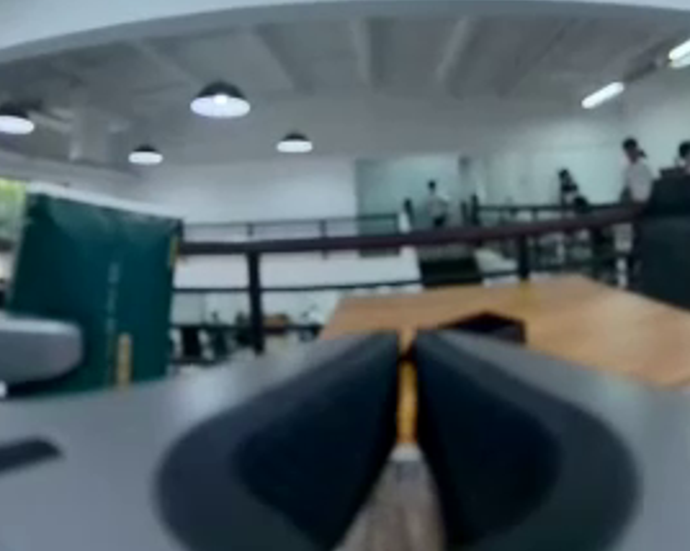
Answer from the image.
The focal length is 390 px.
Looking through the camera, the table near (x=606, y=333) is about 0.87 m away.
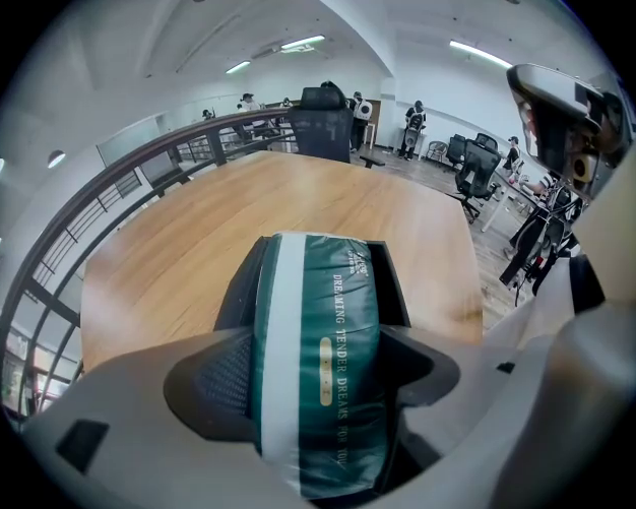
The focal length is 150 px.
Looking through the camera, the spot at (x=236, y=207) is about 0.35 m away.
